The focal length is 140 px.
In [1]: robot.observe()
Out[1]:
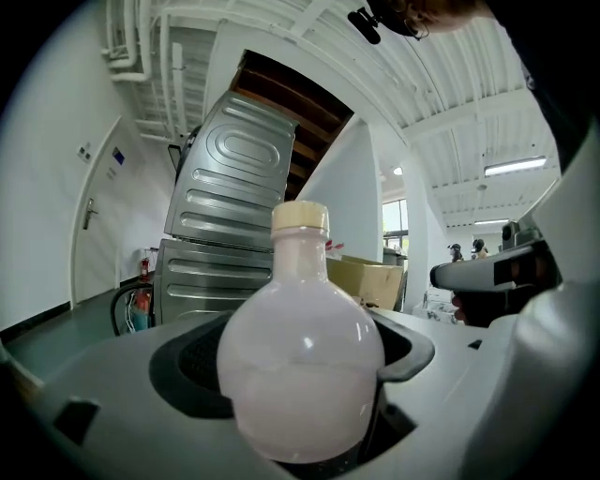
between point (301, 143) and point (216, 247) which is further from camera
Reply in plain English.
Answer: Looking at point (301, 143) and point (216, 247), the one further back is point (301, 143).
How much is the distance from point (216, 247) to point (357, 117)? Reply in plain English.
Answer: Point (216, 247) and point (357, 117) sit about 1.87 m from each other.
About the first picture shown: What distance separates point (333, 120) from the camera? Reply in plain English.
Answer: The camera sees point (333, 120) at a depth of 1.28 m.
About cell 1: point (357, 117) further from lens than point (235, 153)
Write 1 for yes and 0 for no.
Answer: 1
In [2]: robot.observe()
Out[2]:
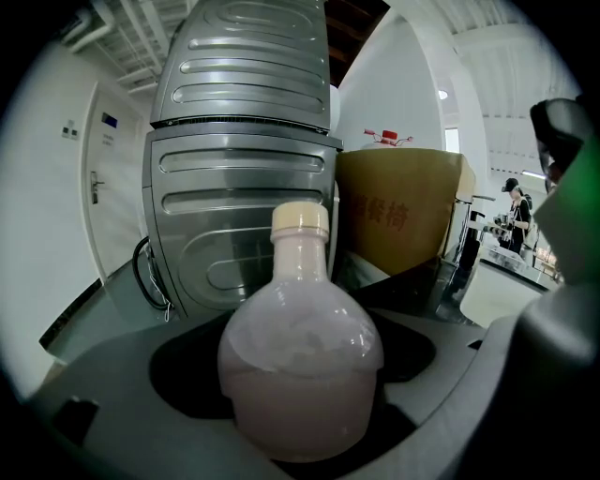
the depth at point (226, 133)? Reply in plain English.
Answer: The distance from the camera to point (226, 133) is 0.25 m.
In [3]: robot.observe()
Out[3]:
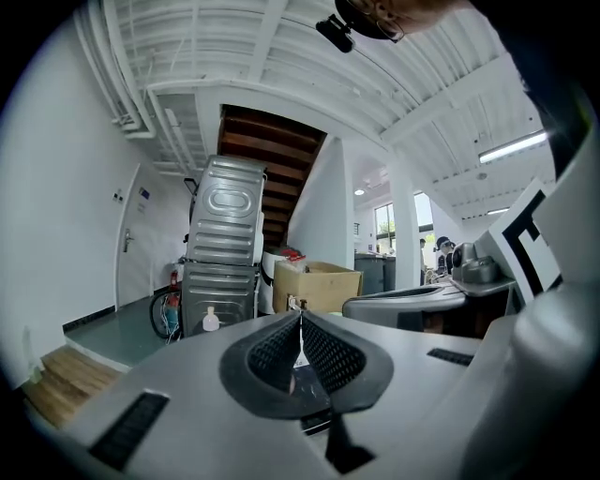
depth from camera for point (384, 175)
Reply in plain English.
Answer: Measured from the camera, point (384, 175) is 2.59 m away.
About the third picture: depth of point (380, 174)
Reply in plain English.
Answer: The distance from the camera to point (380, 174) is 2.54 m.
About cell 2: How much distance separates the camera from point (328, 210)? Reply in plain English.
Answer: The range from the camera to point (328, 210) is 0.41 m.
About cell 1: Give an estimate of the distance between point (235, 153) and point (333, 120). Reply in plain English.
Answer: A string stretched from point (235, 153) to point (333, 120) would measure 1.38 m.
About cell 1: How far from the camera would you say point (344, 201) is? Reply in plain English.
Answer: Looking through the camera, point (344, 201) is about 1.39 m away.
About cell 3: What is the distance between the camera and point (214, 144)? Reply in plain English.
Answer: The estimated depth of point (214, 144) from the camera is 1.51 m.
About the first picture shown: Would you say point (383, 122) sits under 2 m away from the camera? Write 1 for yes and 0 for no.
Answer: 1
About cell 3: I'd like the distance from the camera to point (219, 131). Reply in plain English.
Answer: Point (219, 131) appears at a camera distance of 1.26 m.
